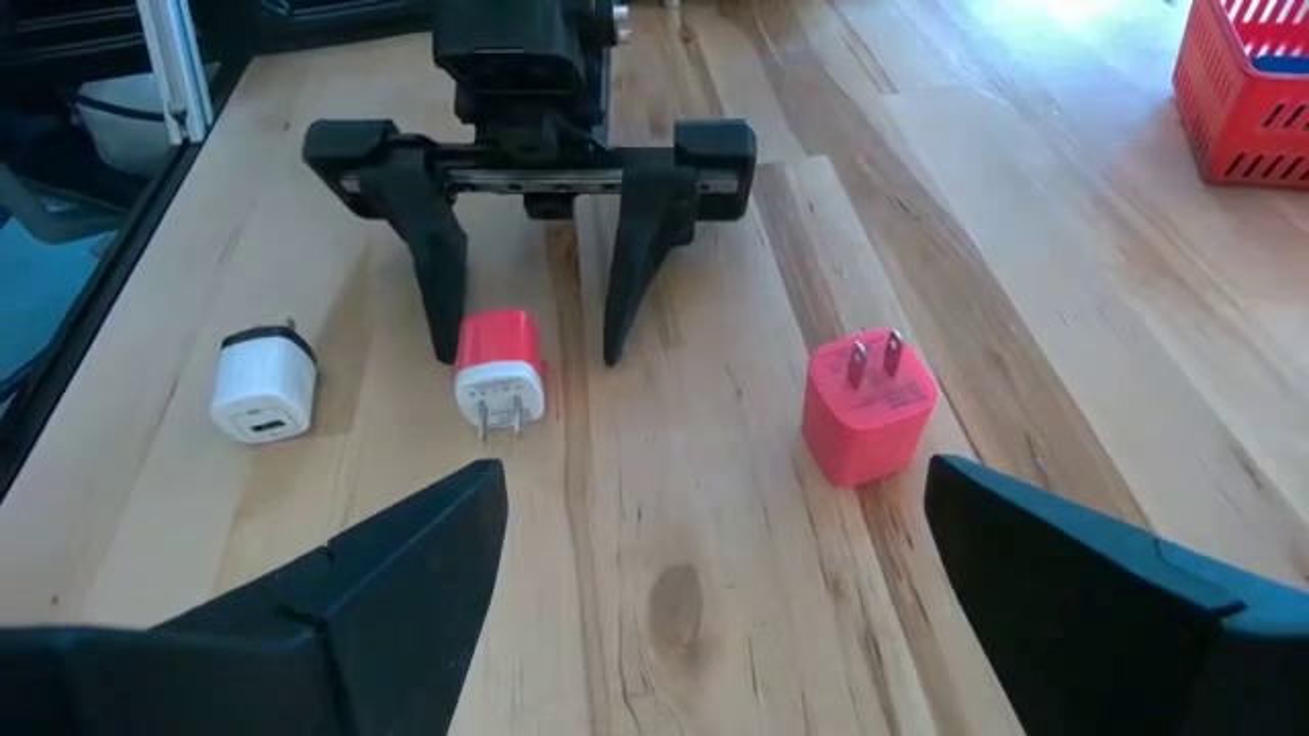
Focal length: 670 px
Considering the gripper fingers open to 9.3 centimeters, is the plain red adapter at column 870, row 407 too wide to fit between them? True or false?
false
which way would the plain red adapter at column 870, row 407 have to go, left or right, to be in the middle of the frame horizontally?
left
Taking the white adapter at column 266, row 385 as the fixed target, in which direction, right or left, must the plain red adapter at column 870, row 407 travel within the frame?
left
